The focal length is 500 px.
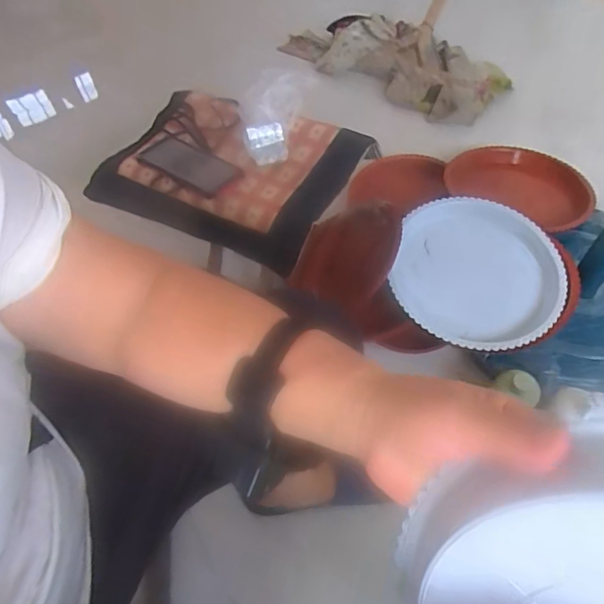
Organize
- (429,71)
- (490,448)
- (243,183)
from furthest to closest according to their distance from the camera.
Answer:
(429,71) → (243,183) → (490,448)

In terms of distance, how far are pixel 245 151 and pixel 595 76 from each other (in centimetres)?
103.7

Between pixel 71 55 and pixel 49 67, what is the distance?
0.085 m

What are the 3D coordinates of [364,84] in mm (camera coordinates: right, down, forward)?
(156, -545, 1259)

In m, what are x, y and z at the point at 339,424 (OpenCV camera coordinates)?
(0.023, 0.076, 0.312)

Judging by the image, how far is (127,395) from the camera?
382 millimetres

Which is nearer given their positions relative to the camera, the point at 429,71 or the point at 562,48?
the point at 429,71

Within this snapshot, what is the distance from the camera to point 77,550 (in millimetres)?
386

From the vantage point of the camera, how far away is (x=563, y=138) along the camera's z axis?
1307mm

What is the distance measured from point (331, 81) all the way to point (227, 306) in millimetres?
1101

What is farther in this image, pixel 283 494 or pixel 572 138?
pixel 572 138

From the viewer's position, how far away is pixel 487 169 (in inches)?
42.77

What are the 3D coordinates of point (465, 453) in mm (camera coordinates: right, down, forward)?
(84, 78, 258)

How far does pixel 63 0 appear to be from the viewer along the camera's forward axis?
1.710m

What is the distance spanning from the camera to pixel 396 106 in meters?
1.228

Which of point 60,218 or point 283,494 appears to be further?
point 283,494

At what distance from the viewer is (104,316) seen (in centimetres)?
34.4

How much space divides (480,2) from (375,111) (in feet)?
1.490

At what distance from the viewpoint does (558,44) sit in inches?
52.17

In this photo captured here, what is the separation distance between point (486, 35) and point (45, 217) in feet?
4.627

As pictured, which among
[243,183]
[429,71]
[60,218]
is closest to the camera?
[60,218]

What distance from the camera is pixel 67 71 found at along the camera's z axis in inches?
70.41

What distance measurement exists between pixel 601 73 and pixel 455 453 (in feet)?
4.577
